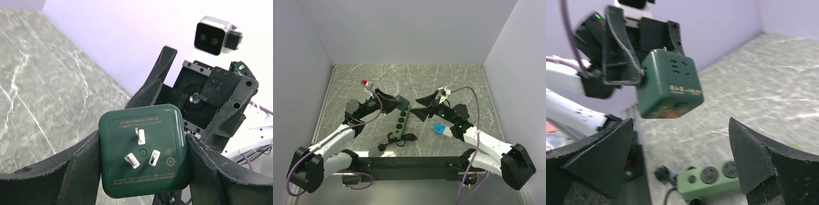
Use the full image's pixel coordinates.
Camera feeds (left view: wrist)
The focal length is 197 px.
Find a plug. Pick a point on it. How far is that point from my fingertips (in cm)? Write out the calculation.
Where the fingertips would meet: pixel (146, 136), depth ≈ 14.9 cm
Plug: pixel (142, 157), depth ≈ 12.2 cm
Ahead = object depth - fingertip depth = 12.2 - 14.9 = -2.7 cm
Right of the fingertips ≈ -0.1 cm
Down from the fingertips ≈ 1.0 cm
Distance = sqrt(ahead^2 + right^2 + down^2) = sqrt((-2.7)^2 + (-0.1)^2 + 1.0^2) = 2.9 cm
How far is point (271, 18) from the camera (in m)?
0.61
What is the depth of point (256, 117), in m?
0.40
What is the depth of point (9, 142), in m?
0.36
